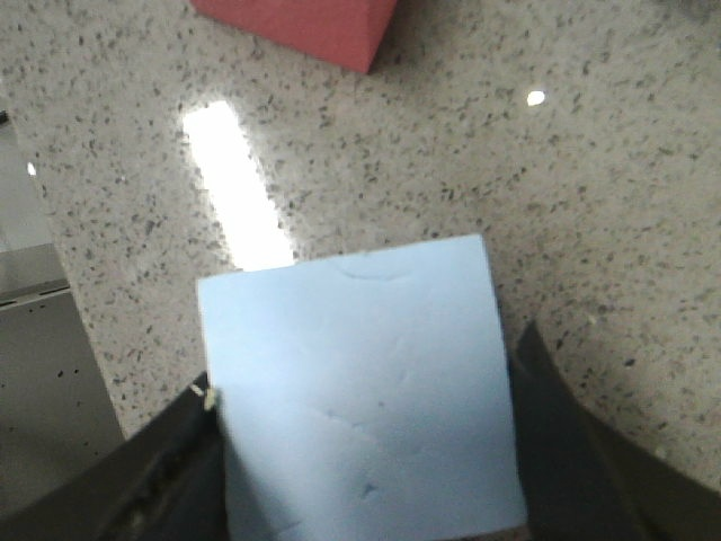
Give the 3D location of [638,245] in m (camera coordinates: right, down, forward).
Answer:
(0.085, -0.004, 0.170)

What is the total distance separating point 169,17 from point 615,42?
140mm

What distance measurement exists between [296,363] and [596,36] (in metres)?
0.142

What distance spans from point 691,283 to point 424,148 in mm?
90

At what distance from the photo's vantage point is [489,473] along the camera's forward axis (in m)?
0.106

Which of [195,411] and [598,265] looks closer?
[195,411]

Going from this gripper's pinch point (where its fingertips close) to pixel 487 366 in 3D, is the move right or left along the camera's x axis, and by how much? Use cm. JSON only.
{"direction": "right", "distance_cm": 2.2}

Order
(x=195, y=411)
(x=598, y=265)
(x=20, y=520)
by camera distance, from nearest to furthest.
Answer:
(x=20, y=520)
(x=195, y=411)
(x=598, y=265)

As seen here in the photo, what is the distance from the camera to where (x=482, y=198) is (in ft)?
0.563

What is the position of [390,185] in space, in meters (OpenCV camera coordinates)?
(0.010, -0.022, 0.172)

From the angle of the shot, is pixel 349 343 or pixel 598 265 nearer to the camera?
pixel 349 343

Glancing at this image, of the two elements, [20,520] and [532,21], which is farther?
[532,21]

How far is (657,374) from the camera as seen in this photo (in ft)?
0.549

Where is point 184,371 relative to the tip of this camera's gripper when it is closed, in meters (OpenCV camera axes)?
(-0.056, 0.003, 0.053)

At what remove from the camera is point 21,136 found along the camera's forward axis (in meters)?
0.176

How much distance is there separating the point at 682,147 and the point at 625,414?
3.27 inches

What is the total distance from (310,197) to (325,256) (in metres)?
0.019

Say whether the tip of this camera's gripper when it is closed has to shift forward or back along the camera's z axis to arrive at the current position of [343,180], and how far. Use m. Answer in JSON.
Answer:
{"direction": "forward", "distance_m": 0.056}

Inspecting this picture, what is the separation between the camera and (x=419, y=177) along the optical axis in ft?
0.565

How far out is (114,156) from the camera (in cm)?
17.4

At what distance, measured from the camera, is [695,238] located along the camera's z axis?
0.170 m

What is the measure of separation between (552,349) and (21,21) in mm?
195

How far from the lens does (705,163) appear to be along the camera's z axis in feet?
0.562

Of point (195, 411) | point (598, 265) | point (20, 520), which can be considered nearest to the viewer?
point (20, 520)

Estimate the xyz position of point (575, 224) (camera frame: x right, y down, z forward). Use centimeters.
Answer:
(6.7, -1.0, 17.1)

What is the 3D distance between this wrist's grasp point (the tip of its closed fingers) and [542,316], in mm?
76

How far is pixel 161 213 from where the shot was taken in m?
0.173
